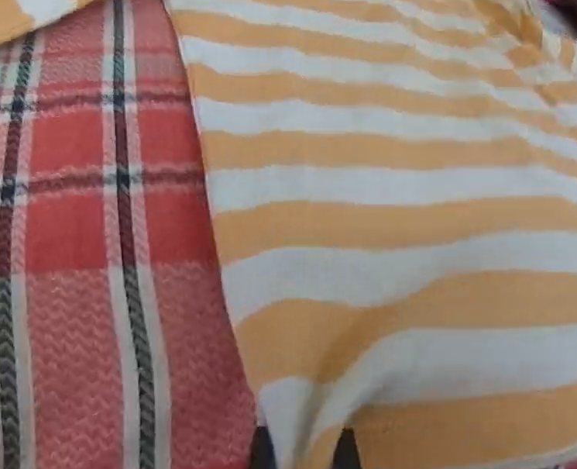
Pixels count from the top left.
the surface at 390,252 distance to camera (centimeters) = 20.0
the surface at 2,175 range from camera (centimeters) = 18.0
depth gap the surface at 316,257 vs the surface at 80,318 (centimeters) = 2.8
